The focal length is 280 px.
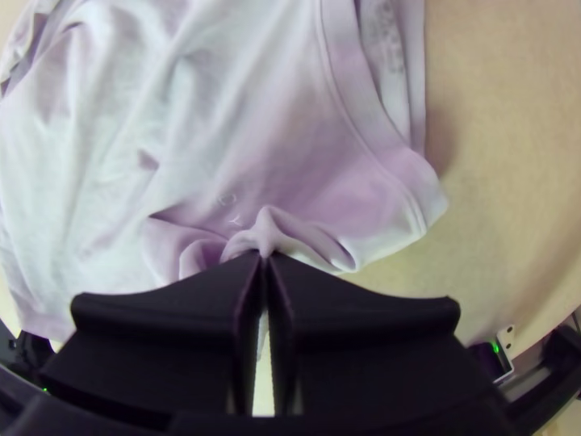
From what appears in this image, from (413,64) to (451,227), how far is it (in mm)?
113

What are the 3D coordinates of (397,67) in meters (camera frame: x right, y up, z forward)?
(0.057, 0.075, 0.119)

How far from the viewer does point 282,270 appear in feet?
0.253

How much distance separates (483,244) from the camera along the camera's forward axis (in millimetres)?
178

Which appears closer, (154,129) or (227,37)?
(227,37)

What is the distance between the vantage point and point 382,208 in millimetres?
140

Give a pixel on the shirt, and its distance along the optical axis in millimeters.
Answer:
[202, 146], 146 millimeters

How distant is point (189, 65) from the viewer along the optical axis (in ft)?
0.409

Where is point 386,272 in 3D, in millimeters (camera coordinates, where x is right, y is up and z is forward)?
(71, -41, 193)

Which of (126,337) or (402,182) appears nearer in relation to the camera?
(126,337)

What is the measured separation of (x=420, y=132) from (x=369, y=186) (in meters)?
0.048

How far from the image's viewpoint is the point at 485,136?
14.5 cm

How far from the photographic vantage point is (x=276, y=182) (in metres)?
0.150

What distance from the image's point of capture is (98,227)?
0.183 meters

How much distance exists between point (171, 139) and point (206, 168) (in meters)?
0.028

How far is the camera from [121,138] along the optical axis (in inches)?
5.88

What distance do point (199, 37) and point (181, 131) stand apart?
0.055m

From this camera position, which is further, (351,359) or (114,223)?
(114,223)
